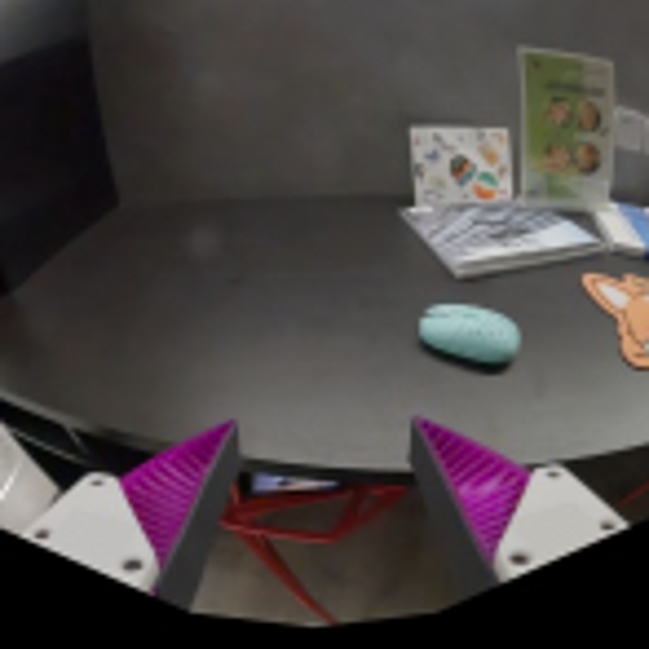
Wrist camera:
Q: Is there a dark grey table in view?
A: yes
Q: depth of point x=567, y=6
A: Point x=567, y=6 sits about 43.1 centimeters away.
Q: From where this photo was taken, how far away is point x=253, y=562?
A: I'd say 112.2 centimeters.
Q: Find the grey wall. Give the pixel, then the depth in cm.
A: x=306, y=6, 53.9 centimeters
Q: How far away from the viewer does the large dark flat panel near x=33, y=130 sit?
A: It's roughly 52.0 centimeters from the lens.
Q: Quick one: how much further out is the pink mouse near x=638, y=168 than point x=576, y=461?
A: I don't see any pink mouse in this image.
Q: Give the pixel coordinates of the small pale teal oval mouse.
A: x=470, y=333
